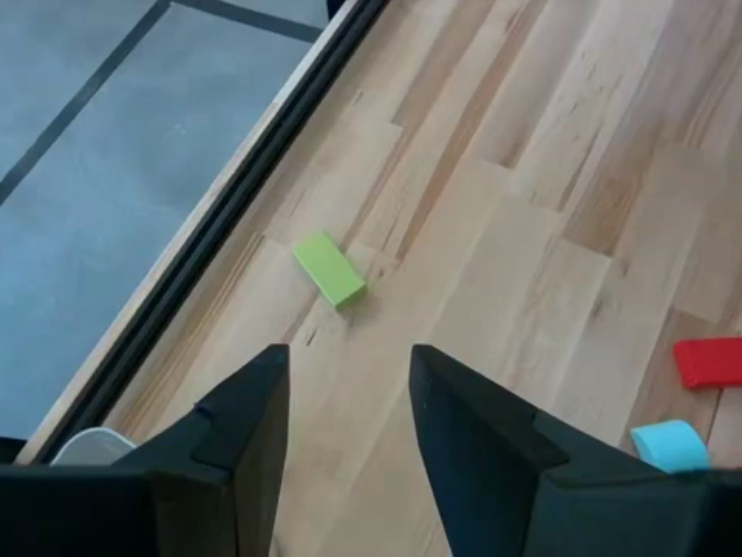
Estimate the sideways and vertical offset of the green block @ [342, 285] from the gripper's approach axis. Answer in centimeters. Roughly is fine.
right 1 centimeter / down 7 centimeters
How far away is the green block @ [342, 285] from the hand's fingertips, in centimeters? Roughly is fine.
26 centimeters
